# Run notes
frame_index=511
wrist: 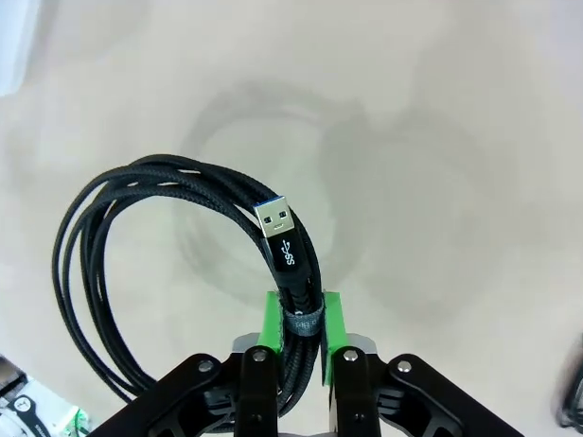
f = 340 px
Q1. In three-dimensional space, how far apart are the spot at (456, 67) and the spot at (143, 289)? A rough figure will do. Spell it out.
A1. twelve inches

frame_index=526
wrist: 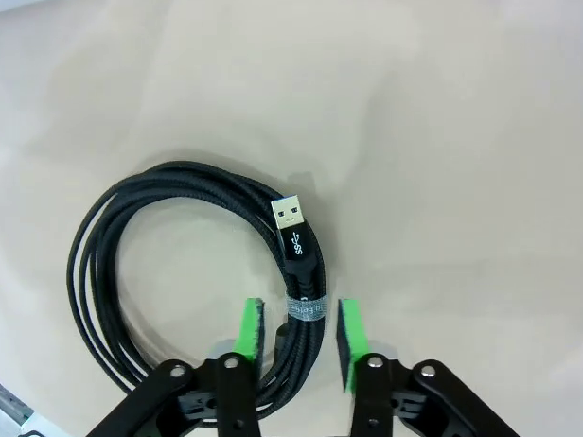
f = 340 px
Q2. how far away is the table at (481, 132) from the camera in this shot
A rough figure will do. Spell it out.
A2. five inches

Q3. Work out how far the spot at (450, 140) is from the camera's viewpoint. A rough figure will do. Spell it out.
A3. six inches

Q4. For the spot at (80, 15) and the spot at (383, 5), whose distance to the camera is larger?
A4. the spot at (80, 15)

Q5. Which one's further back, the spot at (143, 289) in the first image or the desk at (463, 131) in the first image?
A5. the spot at (143, 289) in the first image

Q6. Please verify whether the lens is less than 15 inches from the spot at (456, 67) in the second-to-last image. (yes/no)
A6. yes

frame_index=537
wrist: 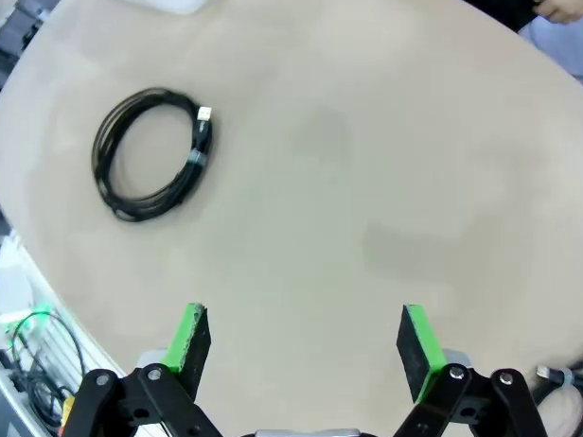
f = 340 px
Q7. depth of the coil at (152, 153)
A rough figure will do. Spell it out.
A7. fourteen inches

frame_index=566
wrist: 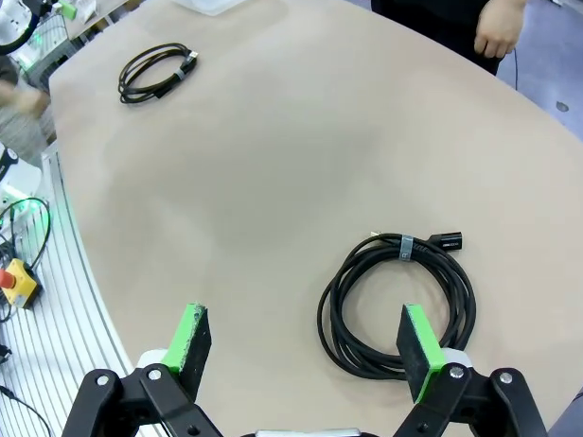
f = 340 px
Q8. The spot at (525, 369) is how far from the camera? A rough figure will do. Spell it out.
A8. ten inches

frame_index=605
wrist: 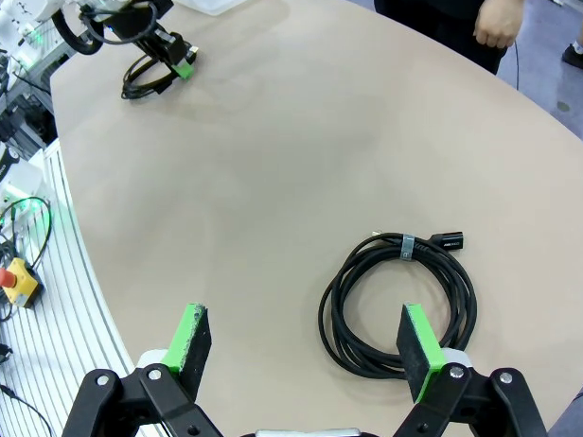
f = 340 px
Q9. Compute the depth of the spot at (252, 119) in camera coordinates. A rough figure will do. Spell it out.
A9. eighteen inches

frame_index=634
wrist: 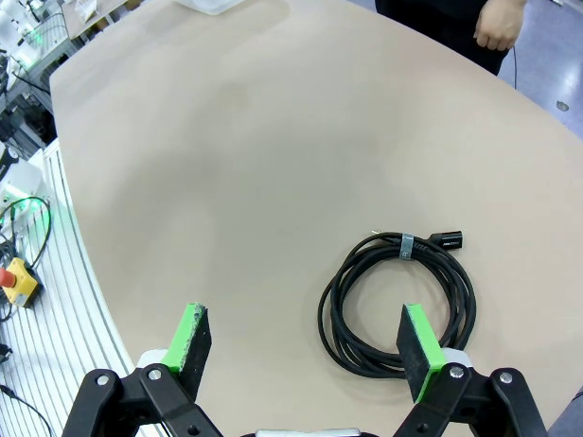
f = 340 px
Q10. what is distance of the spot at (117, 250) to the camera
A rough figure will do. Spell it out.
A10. sixteen inches

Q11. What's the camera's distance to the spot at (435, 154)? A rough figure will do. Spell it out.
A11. fourteen inches

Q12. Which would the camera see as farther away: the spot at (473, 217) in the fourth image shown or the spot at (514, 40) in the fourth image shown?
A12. the spot at (514, 40) in the fourth image shown

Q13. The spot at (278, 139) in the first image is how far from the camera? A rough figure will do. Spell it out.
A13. nine inches

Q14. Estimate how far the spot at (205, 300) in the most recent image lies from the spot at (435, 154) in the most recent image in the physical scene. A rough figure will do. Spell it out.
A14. twelve inches

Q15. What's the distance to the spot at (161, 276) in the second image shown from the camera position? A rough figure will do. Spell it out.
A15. seven inches

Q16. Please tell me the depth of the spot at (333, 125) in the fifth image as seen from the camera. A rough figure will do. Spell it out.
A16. sixteen inches

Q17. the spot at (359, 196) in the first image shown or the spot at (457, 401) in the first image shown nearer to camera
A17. the spot at (457, 401) in the first image shown

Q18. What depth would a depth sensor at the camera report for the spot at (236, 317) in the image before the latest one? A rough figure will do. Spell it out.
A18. thirteen inches

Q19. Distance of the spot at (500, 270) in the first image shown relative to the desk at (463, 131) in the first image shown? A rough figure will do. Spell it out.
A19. four inches

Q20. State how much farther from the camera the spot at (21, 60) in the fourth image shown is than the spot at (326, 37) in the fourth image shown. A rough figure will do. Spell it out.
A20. twenty-eight inches

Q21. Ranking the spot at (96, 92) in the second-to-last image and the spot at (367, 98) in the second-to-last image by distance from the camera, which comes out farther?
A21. the spot at (96, 92) in the second-to-last image

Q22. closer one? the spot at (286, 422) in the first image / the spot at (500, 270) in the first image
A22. the spot at (500, 270) in the first image

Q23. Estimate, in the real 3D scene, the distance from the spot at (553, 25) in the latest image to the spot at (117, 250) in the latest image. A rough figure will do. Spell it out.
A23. one hundred twelve inches

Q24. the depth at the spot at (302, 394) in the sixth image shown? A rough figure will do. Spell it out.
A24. eleven inches

